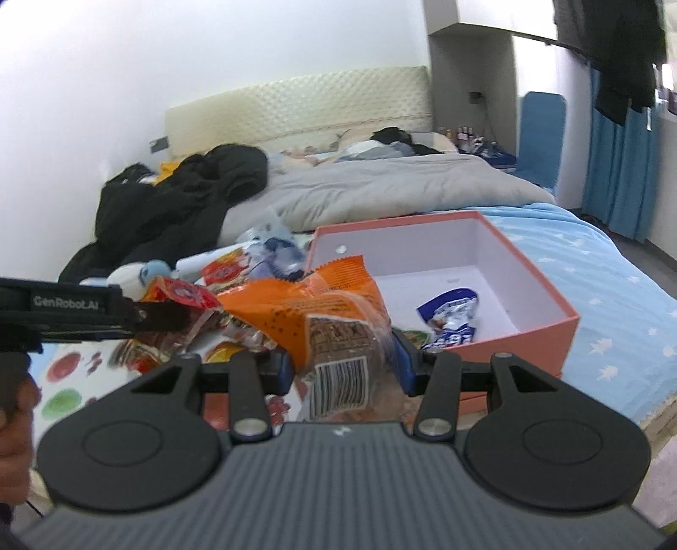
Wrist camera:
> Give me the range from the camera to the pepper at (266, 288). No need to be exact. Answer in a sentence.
I don't see any pepper in this image.
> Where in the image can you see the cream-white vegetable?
I can't answer that: there isn't a cream-white vegetable in the photo.
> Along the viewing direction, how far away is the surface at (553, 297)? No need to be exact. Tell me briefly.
Depth: 12 inches.
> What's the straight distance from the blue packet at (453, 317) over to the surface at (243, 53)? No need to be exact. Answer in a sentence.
It's about 86 inches.
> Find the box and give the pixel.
(529, 271)
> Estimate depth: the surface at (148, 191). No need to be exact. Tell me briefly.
Looks like 30 inches.
